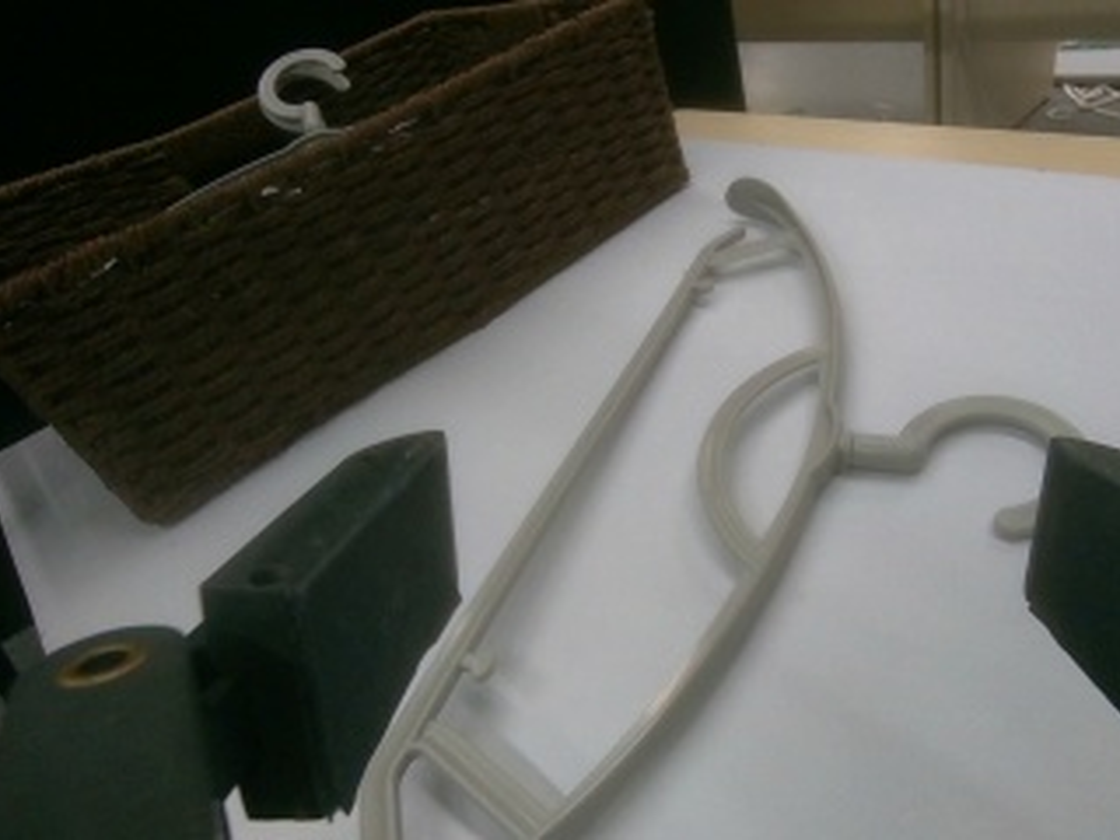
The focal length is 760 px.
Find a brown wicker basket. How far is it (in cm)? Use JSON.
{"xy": [190, 323], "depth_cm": 34.1}
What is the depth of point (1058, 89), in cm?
193.5
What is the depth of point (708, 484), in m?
0.287
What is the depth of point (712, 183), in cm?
50.9
